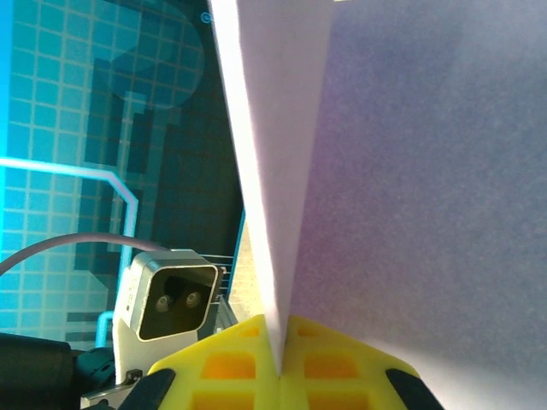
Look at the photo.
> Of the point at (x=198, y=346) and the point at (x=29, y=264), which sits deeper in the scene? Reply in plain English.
The point at (x=29, y=264) is further away.
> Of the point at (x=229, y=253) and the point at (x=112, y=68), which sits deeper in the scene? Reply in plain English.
The point at (x=229, y=253) is further away.
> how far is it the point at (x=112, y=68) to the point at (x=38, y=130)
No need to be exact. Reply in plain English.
Around 16 cm, point to point.
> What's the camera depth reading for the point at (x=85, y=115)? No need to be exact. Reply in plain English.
The camera is 56 cm from the point at (x=85, y=115).
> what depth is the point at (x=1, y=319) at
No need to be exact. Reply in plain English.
Estimated at 59 cm.
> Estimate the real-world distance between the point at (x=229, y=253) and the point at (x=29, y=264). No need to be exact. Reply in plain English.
36 cm or so.
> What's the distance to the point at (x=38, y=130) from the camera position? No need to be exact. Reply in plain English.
The camera is 55 cm from the point at (x=38, y=130).
